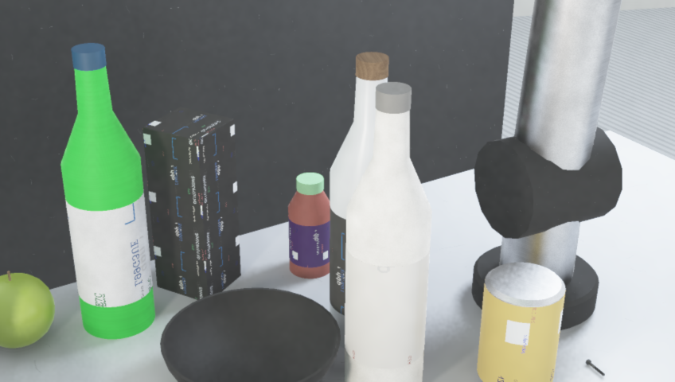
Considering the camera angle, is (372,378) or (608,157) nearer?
(372,378)

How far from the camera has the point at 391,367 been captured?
0.882m

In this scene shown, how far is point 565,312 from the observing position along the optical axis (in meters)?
0.994

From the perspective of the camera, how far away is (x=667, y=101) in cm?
344.9

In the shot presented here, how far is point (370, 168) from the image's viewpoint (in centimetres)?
82.5

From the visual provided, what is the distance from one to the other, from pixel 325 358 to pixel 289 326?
0.071m

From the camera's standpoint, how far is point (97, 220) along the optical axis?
925 millimetres

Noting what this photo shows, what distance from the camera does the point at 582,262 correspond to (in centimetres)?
106.5

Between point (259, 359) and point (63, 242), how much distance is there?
50.7 centimetres

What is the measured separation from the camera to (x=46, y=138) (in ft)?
4.172

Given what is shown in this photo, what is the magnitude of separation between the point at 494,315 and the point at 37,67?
0.689 meters

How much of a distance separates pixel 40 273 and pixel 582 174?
0.780 metres

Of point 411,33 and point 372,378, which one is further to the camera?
point 411,33

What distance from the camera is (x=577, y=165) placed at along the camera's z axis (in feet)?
3.111

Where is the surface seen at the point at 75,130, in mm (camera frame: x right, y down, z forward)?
(-249, -58, 910)

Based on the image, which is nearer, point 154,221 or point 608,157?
point 608,157

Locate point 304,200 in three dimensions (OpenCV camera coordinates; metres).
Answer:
(-0.037, 0.011, 1.060)
